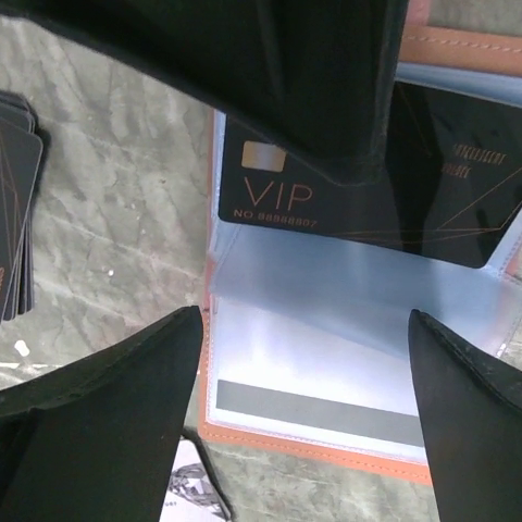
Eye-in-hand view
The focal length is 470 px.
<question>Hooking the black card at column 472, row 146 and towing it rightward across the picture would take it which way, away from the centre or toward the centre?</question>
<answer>away from the centre</answer>
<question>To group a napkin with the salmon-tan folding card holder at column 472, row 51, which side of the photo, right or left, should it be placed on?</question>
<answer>right</answer>
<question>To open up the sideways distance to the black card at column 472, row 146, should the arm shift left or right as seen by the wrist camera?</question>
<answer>left</answer>
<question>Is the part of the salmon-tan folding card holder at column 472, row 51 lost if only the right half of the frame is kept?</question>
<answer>no</answer>
